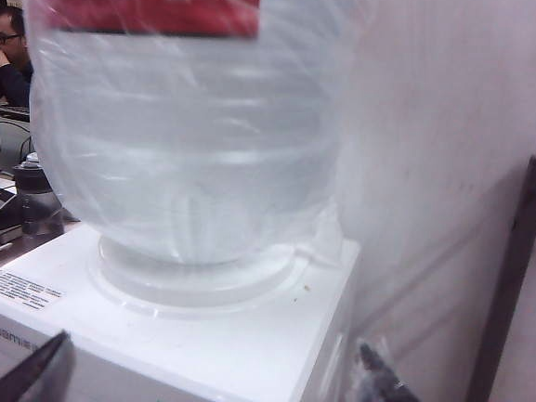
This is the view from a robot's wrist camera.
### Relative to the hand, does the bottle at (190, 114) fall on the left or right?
To center on the bottle at (190, 114), the arm must translate left.

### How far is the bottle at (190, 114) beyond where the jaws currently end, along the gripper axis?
Moving straight along its axis, the tool tip reaches the level of the bottle at (190, 114) after 7 inches.

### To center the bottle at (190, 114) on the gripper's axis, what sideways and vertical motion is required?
Aligning the claw with the bottle at (190, 114) in the end effector's frame takes 1 inch left and 1 inch down.

